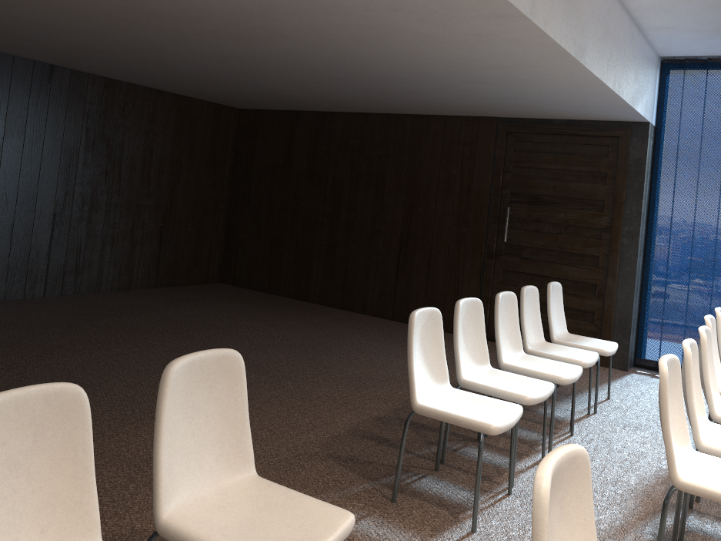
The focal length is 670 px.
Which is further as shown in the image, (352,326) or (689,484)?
(352,326)

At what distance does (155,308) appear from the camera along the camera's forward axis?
7396 mm

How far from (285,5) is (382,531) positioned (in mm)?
2685

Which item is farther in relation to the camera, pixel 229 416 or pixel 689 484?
pixel 689 484

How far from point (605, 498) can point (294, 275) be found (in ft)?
18.7

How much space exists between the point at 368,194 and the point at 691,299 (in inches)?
146

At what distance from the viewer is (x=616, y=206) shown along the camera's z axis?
6.71m

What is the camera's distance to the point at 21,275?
23.3ft

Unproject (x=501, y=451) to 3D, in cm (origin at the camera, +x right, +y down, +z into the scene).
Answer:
(85, 108, 429)

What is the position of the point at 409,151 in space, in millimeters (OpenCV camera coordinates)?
(586, -1409, 7916)

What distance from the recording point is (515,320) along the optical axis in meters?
4.78

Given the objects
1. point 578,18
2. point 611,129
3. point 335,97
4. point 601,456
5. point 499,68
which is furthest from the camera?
point 335,97

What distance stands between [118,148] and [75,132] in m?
0.60

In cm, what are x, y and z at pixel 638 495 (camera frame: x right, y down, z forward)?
(150, 120, 384)

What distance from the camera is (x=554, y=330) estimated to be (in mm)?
5606

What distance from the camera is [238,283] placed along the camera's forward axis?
9420 millimetres

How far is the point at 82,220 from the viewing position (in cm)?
758

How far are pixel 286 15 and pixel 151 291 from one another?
5.29 m

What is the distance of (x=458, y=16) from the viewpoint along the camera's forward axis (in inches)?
136

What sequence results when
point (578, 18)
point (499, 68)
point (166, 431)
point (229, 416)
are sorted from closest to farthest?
point (166, 431), point (229, 416), point (578, 18), point (499, 68)

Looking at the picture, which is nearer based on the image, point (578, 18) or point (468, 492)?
point (468, 492)

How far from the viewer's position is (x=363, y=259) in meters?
8.33

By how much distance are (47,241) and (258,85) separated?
9.19ft
